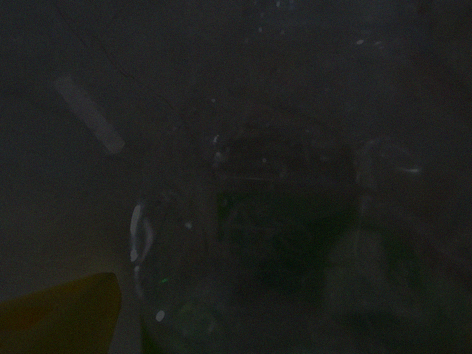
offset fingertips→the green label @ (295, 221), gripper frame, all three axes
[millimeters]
Right: 16 mm, up: 25 mm, forward: 1 mm
